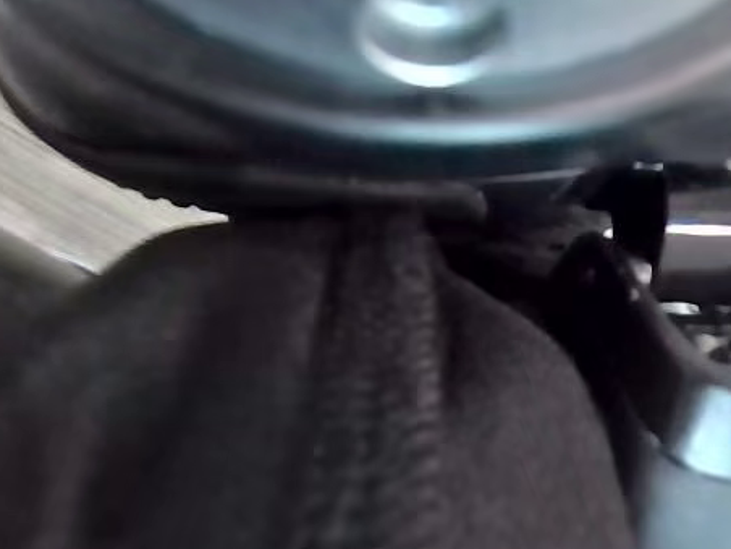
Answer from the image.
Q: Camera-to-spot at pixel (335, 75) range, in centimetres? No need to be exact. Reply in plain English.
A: It's about 5 centimetres away.
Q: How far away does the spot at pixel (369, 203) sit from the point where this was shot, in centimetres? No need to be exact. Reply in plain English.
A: Its depth is about 7 centimetres.
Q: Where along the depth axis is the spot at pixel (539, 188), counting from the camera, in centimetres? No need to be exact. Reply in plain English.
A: That's 6 centimetres.
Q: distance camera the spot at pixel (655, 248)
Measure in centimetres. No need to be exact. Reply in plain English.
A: Approximately 6 centimetres.
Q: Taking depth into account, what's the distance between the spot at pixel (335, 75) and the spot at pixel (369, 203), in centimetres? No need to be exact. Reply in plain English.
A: I'd say 2 centimetres.
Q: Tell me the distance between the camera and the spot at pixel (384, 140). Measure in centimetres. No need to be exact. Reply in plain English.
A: Depth: 6 centimetres.
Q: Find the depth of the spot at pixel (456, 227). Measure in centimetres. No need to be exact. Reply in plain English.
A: Around 7 centimetres.
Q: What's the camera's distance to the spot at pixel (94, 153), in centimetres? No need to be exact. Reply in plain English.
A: 7 centimetres from the camera.
